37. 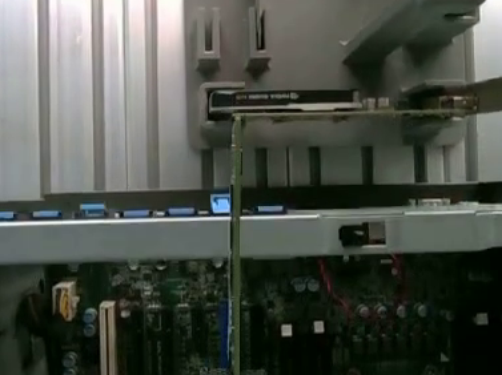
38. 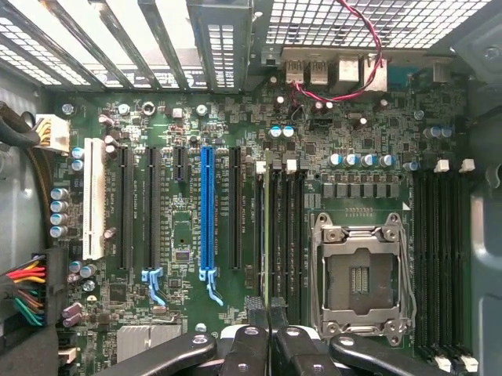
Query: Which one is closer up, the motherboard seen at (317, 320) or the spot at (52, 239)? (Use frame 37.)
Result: The nearer one is the spot at (52, 239).
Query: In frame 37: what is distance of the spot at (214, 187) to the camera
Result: Looks like 0.383 meters.
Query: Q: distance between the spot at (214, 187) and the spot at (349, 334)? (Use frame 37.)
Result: I get 0.141 meters.
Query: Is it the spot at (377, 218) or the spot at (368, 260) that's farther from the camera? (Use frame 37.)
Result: The spot at (368, 260) sits farther back.
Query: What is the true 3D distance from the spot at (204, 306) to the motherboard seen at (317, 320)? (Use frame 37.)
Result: My estimate is 0.079 meters.
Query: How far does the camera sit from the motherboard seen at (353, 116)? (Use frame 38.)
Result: The depth is 0.238 meters.
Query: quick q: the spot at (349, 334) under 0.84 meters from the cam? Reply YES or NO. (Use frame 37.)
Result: YES
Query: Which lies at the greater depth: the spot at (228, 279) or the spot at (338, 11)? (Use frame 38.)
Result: The spot at (228, 279) is farther.
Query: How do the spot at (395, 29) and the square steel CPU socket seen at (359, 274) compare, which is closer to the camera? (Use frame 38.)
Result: The spot at (395, 29) is nearer.
